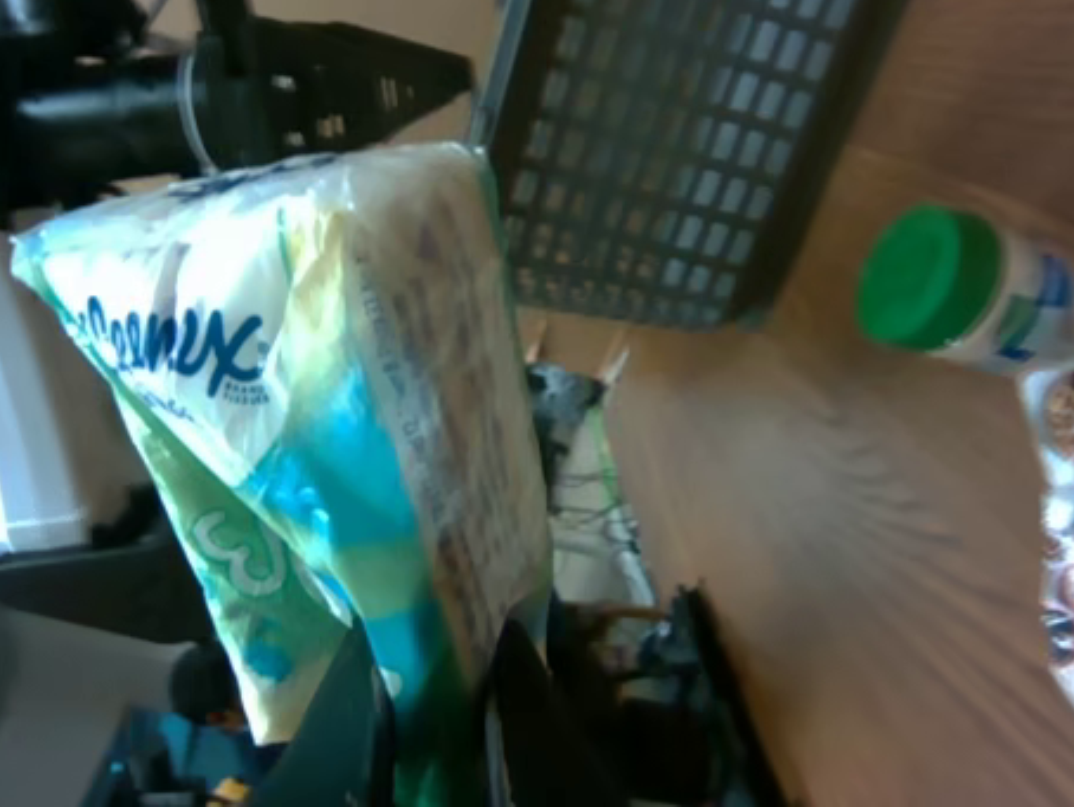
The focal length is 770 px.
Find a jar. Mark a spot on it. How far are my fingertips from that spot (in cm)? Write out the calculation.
Where the fingertips would meet: at (462, 660), depth ~ 9.5 cm
Jar: at (982, 299), depth ~ 32.5 cm
Forward = object depth - fingertip depth = 32.5 - 9.5 = 23.0 cm
Right of the fingertips ~ 22.2 cm
Down from the fingertips ~ -6.8 cm
Distance = sqrt(forward**2 + right**2 + down**2) = sqrt(23.0**2 + 22.2**2 + (-6.8)**2) = 32.7 cm
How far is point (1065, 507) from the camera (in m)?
0.295
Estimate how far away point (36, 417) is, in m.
0.394
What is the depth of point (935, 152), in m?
0.469
